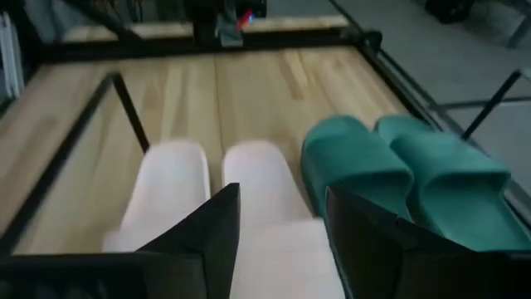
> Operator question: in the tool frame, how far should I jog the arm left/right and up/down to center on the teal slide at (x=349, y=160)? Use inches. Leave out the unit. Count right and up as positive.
[2.9, -2.0]
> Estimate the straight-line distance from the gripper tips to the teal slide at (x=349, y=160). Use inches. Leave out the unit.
7.0
